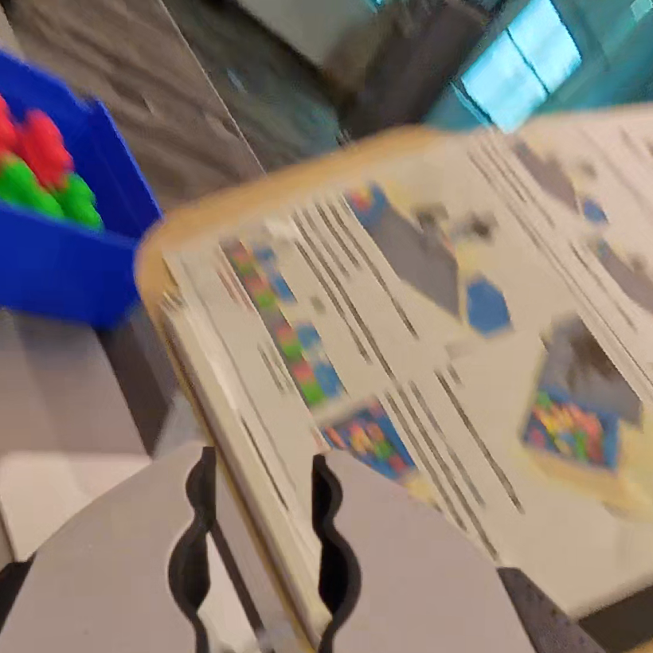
The vector from the surface at x=580, y=204 to the surface at x=24, y=392 has a length of 40.0 cm.
Depth-wise, the surface at x=183, y=59 exceeds the surface at x=580, y=204 by 385.5 cm.
The distance from the camera to the surface at x=116, y=172 minus the distance to the surface at x=600, y=270 comes out to 22.9 cm.
Depth-wise, of the surface at x=166, y=5 and the surface at x=24, y=392, the nearer is the surface at x=24, y=392.
